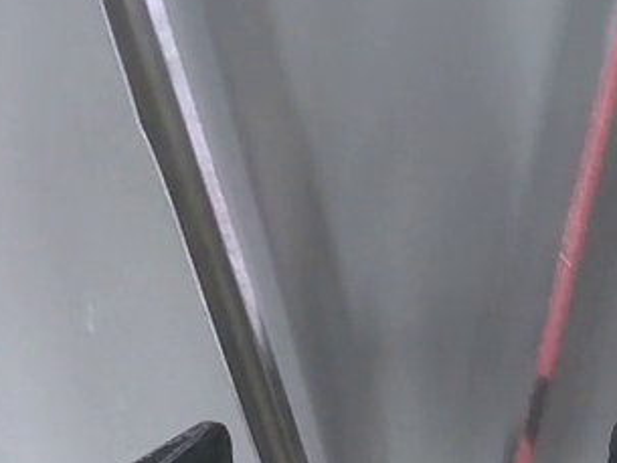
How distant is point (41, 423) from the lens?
195 millimetres

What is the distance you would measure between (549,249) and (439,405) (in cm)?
4.1

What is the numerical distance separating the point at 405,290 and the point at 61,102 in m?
0.08

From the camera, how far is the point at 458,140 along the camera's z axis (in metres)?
0.16

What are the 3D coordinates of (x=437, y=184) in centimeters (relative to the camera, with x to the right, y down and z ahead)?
(2.6, -0.9, 16.0)

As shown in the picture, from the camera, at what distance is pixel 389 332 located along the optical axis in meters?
0.17

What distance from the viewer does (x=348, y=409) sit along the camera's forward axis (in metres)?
0.17

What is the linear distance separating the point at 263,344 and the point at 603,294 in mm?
73

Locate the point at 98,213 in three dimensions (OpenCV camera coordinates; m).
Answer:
(-0.045, -0.003, 0.183)

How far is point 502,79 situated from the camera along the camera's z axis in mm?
154

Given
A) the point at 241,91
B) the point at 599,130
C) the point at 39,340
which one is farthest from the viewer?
the point at 39,340

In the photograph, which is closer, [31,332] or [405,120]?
[405,120]

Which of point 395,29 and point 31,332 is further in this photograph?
point 31,332

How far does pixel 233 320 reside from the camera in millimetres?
177

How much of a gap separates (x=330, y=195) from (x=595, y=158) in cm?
5.4

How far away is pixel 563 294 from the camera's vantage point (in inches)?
6.10

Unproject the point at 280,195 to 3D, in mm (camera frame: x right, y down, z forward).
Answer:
(-5, -7, 171)

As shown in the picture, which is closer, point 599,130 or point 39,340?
point 599,130

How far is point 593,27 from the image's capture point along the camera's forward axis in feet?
0.49

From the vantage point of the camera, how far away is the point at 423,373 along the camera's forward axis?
165mm

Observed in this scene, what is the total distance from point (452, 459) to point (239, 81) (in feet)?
0.30

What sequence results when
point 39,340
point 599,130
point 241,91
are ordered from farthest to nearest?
point 39,340 → point 241,91 → point 599,130

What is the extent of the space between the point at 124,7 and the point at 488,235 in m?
0.09
